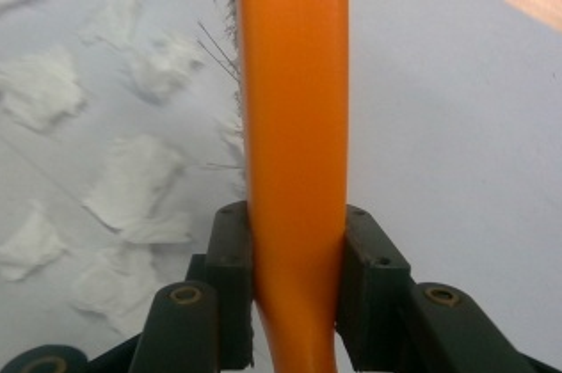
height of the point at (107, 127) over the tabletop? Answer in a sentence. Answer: It's 0.0 inches up.
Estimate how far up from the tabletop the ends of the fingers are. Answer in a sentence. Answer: I'd estimate 3.8 inches.
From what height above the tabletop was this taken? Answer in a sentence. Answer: The camera is at 8.0 inches.
